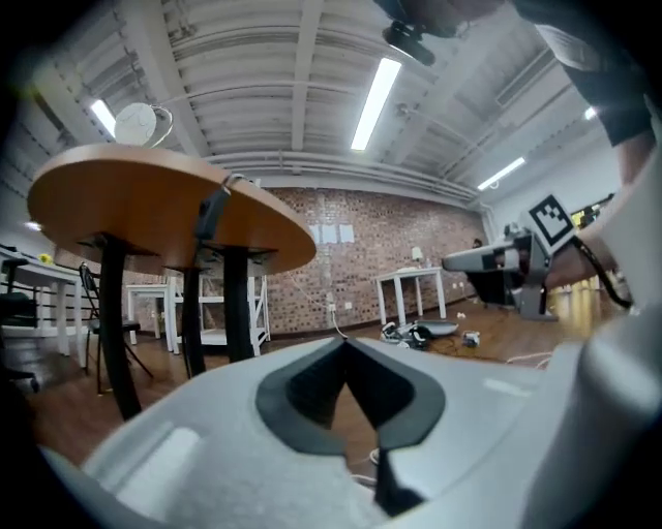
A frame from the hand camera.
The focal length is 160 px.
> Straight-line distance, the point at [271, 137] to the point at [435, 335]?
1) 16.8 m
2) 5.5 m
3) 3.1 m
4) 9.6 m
3) 3.1 m
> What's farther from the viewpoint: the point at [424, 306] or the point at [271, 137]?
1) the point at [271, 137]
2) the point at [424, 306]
2) the point at [424, 306]
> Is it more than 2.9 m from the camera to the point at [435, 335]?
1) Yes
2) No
2) No
